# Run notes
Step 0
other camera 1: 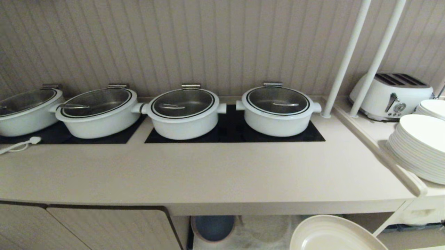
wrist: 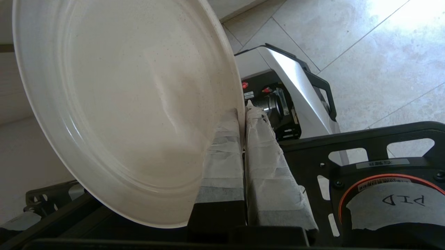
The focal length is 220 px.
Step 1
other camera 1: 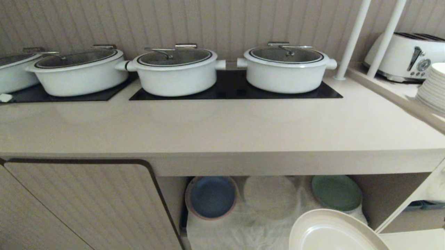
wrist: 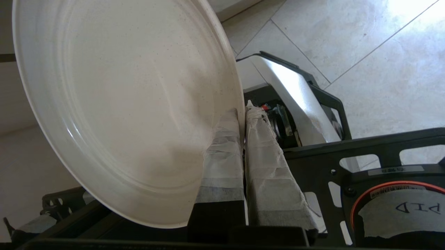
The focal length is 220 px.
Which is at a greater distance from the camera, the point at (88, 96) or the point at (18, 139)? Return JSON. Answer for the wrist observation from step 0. {"result": "point at (18, 139)"}
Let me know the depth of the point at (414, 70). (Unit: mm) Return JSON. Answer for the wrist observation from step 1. {"result_mm": 700}
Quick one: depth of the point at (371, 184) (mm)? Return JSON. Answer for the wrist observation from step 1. {"result_mm": 209}
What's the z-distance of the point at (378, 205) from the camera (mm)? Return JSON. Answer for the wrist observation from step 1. {"result_mm": 190}
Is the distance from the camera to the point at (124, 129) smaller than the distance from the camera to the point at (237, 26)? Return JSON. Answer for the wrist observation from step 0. {"result": true}
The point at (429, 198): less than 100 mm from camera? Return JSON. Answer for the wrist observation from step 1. {"result": false}
